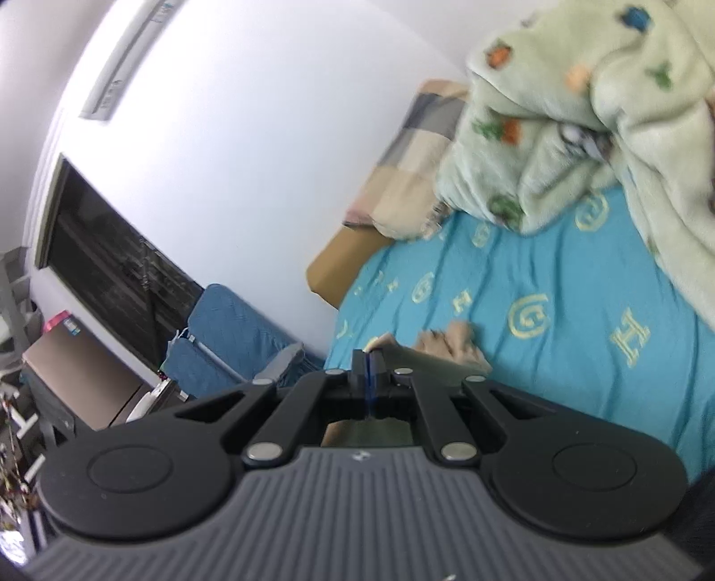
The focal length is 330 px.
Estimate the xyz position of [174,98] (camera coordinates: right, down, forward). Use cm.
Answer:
(-89.2, -84.2, 121.9)

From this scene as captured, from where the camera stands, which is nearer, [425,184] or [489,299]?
[489,299]

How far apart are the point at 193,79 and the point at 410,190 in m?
1.140

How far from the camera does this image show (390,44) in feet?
3.731

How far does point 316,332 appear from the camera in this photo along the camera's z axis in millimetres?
1592

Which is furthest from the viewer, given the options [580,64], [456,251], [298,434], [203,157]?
[203,157]

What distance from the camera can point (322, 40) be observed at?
1.135 metres

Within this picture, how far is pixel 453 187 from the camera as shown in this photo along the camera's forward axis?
0.668 m

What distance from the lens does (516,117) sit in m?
0.429

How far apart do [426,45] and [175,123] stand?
3.866ft

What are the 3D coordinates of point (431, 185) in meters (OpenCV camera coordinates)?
(0.215, -0.286, 1.006)

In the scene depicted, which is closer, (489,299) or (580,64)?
(580,64)

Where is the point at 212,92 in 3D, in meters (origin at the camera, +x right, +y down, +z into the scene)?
(-0.680, -0.827, 1.217)

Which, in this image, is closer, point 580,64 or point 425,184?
point 580,64

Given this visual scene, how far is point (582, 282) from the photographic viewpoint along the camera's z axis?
0.350 metres

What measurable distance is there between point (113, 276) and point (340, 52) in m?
1.820

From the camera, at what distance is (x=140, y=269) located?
5.377ft

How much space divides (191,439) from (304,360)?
4.991 ft

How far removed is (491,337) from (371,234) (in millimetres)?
862

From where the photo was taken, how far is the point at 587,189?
408 millimetres

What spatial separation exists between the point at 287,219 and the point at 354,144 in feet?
1.415

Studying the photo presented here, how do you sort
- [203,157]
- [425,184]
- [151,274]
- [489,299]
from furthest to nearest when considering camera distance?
[151,274]
[203,157]
[425,184]
[489,299]

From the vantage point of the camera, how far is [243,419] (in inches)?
2.70
